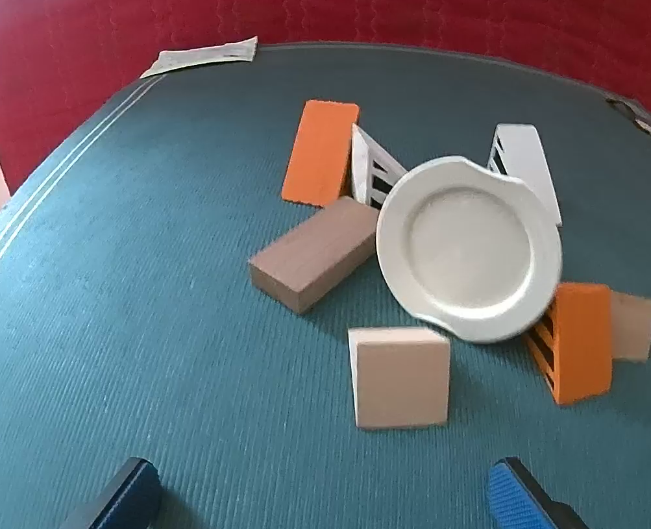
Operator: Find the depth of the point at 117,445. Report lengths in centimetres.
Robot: 11.0cm
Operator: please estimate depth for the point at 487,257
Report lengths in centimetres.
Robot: 13.0cm
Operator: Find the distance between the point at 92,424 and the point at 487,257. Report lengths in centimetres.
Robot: 15.0cm
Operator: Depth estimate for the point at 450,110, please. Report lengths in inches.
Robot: 12.6in
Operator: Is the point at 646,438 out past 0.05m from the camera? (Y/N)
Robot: Y
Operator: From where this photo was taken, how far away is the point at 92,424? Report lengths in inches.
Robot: 4.5in
